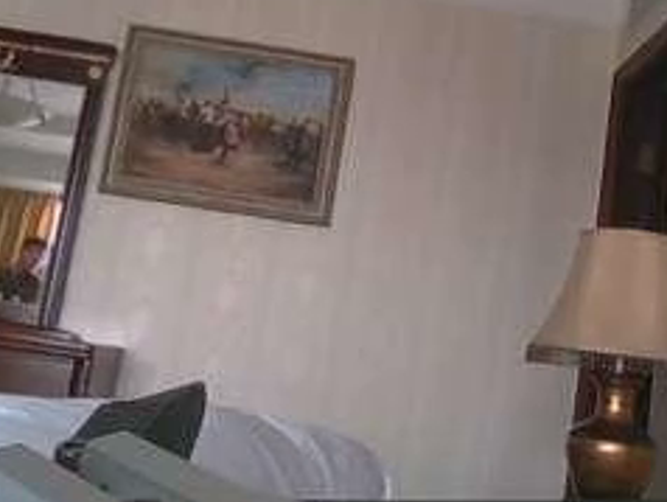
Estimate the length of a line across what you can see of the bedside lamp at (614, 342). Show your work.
Actual size ≈ 52.7 cm
Edges: (583, 235), (652, 469)
Apparent size = √((652 - 583)² + (469 - 235)²) = 244 px
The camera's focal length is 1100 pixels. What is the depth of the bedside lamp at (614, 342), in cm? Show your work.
Depth = focal length × actual size / apparent size = 1100 × 52.7 / 244 = 237.6 cm
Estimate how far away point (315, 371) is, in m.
3.592
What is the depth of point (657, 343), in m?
2.324
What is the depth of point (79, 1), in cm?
375.3
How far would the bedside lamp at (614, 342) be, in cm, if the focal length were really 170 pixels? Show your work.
Depth = focal length × actual size / apparent size = 170 × 52.7 / 244 = 36.7 cm
